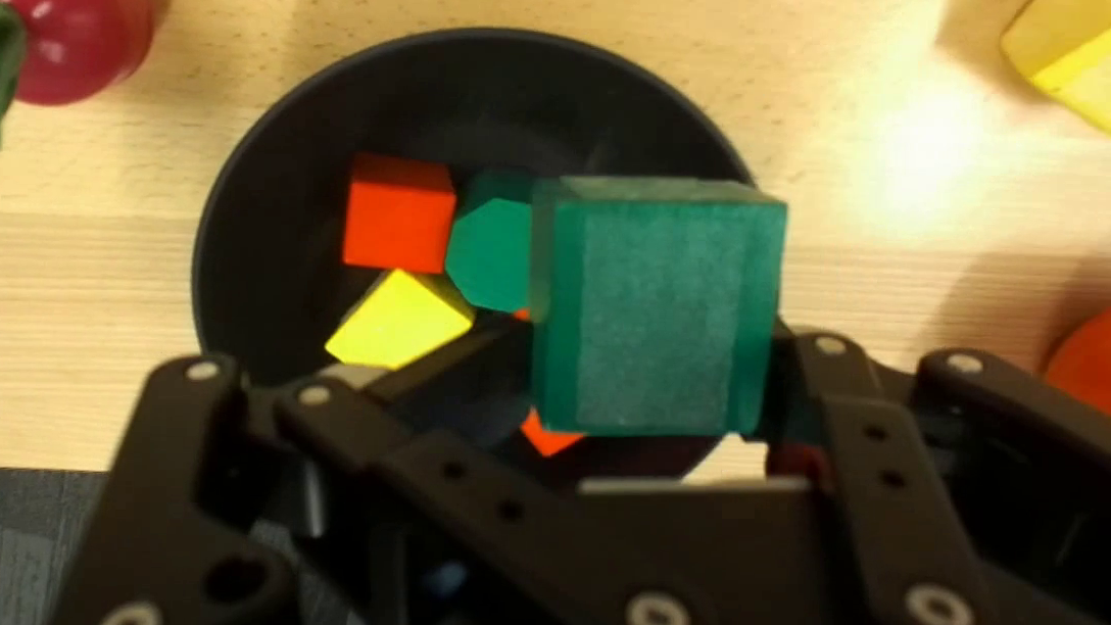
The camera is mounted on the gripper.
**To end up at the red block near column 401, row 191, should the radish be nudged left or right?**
right

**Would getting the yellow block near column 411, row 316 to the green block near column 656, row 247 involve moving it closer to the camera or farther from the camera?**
closer

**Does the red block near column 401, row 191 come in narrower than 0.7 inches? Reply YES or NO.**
NO

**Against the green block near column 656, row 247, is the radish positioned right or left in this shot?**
left

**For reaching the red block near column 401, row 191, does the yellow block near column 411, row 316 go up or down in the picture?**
up

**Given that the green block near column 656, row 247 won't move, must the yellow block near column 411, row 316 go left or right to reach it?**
right

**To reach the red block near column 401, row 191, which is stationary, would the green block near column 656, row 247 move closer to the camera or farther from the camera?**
farther

